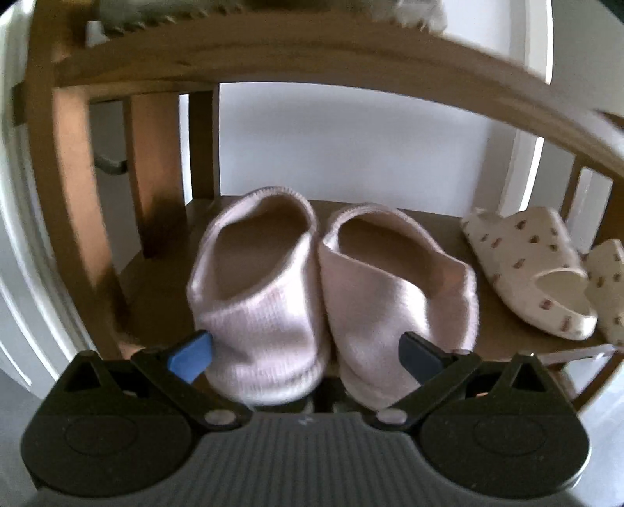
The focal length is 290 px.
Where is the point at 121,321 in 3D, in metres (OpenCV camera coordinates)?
(-0.140, 0.046, 0.183)

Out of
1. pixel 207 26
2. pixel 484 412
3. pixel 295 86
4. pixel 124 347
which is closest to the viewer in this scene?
pixel 484 412

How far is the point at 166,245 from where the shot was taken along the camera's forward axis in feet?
0.882

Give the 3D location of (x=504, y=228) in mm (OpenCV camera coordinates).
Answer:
(213, -35, 260)

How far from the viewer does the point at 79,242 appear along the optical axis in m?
0.136

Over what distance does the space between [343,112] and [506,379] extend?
17.86 inches

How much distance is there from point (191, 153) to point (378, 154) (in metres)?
0.298

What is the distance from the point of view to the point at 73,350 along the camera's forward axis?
0.770ft

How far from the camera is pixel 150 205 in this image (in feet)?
0.759

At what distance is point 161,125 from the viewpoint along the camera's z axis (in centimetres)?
22.1

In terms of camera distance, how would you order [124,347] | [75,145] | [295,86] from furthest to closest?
1. [295,86]
2. [124,347]
3. [75,145]

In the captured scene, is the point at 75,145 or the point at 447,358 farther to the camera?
the point at 75,145

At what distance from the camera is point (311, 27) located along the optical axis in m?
0.089

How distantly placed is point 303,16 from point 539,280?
268mm

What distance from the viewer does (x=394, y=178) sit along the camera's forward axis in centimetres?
47.5

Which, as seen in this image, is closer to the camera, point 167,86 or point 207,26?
point 207,26

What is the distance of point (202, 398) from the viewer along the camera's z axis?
0.203ft

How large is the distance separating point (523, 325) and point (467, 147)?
356mm

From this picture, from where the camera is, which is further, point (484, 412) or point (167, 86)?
point (167, 86)

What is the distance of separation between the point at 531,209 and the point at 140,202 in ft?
1.269

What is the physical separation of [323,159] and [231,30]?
0.392 meters

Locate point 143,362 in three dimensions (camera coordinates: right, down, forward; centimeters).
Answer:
(-5.0, 3.1, 7.5)

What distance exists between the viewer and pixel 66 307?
0.710ft
